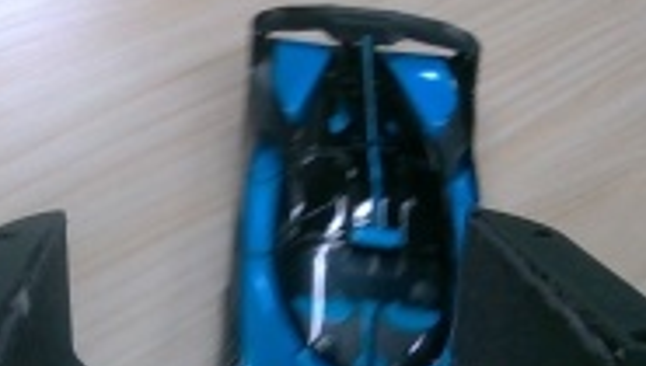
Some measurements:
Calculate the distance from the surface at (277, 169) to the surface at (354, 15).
0.068 meters

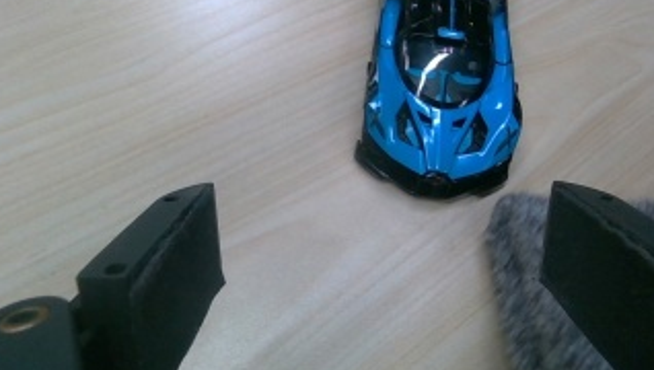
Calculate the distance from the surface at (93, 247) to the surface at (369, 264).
0.107 meters

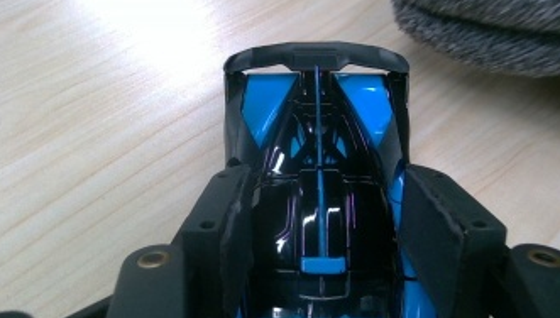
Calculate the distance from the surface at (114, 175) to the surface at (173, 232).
0.039 meters

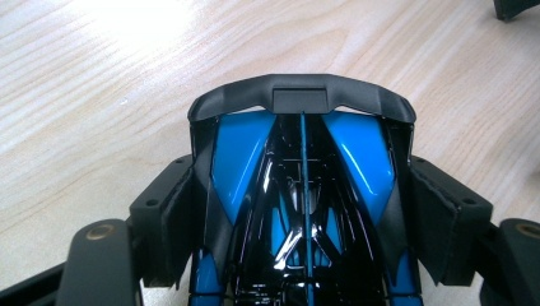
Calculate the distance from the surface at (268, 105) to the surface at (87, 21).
0.129 meters

